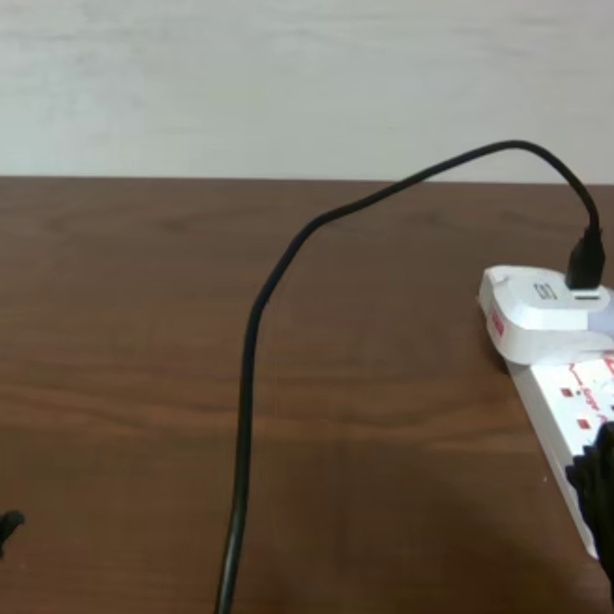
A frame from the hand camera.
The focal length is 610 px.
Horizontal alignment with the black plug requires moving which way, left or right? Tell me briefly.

Right, no doubt.

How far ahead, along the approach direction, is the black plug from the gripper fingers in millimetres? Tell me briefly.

Roughly 230 millimetres ahead of the tips.

